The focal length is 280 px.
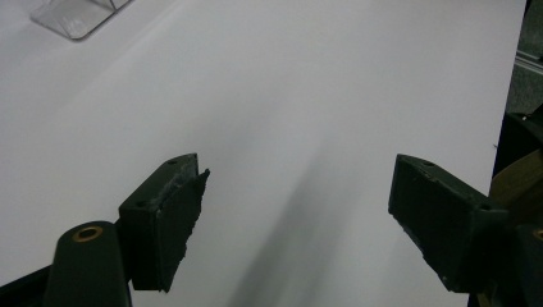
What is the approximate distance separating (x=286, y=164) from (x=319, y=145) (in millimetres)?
28

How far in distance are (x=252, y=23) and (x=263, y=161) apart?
5.15 inches

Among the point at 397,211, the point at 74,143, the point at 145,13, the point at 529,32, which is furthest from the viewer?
the point at 529,32

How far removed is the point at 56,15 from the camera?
23.4 cm

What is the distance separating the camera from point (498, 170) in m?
0.31

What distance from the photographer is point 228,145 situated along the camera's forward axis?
0.19m

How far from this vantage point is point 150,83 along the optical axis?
20.9cm

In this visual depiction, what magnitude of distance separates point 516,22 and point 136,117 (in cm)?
34.2

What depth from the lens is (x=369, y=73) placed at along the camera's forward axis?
222 millimetres

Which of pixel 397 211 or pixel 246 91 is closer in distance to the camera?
pixel 397 211

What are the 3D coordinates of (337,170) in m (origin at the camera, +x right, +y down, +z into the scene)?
(0.044, 0.012, 0.185)

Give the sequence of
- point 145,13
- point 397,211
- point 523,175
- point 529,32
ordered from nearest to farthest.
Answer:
point 397,211 < point 145,13 < point 523,175 < point 529,32

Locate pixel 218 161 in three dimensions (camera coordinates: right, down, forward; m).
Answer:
(-0.035, 0.006, 0.184)

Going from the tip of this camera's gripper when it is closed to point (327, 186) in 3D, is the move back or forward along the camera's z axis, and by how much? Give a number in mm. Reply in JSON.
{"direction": "forward", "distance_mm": 67}

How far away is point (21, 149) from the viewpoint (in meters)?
0.18

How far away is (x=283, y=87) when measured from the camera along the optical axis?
0.21 meters

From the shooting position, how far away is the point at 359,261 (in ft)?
0.53

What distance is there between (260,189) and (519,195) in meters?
0.29

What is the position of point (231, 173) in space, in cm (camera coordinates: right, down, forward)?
(-2.6, 1.3, 18.1)

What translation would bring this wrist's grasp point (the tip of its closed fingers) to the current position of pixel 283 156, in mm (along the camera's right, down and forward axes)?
(-2, -5, 74)

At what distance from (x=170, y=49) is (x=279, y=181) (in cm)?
14.1

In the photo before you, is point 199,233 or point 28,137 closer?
point 199,233

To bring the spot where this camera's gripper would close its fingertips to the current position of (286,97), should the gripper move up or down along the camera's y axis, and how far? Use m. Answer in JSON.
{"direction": "up", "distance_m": 0.049}

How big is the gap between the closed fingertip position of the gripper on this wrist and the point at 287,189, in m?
0.07

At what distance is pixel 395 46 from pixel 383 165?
0.376 ft

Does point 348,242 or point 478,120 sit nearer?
point 348,242

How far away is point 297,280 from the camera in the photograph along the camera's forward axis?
155mm
